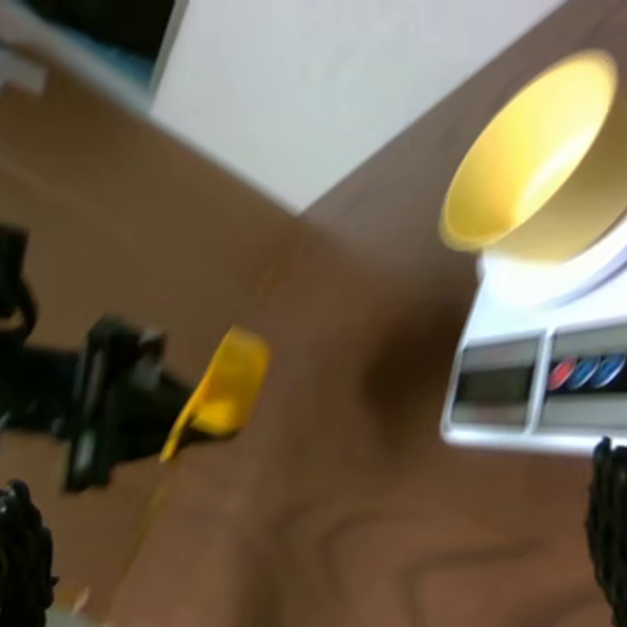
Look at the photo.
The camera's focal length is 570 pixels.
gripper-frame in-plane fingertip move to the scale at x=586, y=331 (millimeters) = right: 146; down: 58
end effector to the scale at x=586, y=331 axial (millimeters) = 185
